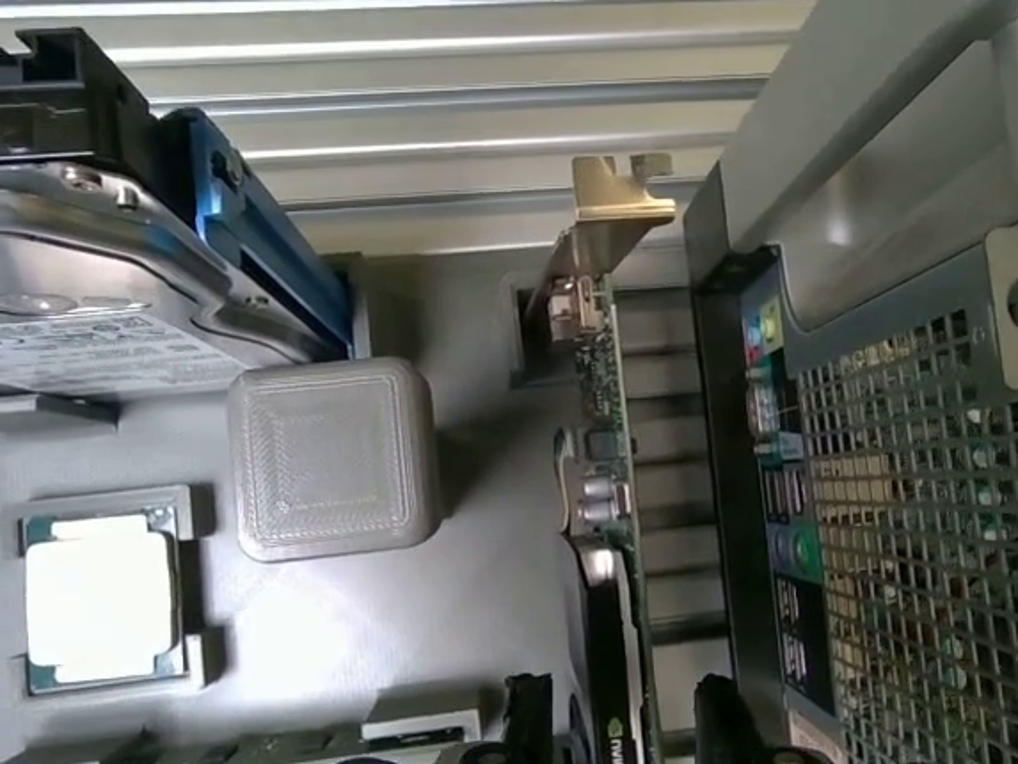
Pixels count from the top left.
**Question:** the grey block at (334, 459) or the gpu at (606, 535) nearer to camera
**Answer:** grey block

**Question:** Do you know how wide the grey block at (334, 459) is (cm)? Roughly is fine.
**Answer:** 3

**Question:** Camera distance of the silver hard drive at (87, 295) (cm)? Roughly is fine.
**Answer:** 13

